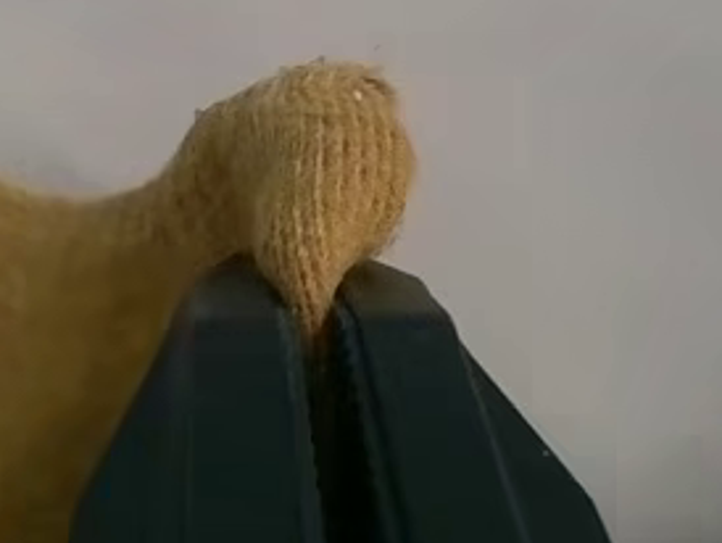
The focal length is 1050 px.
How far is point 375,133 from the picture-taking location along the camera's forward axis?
93mm

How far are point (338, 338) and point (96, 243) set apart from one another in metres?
0.060

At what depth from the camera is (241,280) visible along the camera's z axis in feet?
0.270

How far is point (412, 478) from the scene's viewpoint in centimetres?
6.6

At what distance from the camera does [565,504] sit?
6.8 centimetres

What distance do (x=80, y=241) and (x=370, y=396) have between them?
69 mm

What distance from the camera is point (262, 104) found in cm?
9.6

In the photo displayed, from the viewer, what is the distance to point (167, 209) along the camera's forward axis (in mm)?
116

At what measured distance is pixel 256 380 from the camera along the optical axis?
0.071m

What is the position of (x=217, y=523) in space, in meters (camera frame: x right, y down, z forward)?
(-0.009, 0.015, 0.062)

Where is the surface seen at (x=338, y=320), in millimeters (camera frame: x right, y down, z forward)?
(-2, 4, 78)

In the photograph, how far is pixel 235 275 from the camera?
0.084 meters

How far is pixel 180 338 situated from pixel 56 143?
10.0 cm

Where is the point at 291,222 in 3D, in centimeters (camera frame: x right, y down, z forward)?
(-0.6, -0.4, 8.5)

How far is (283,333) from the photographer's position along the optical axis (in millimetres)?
75
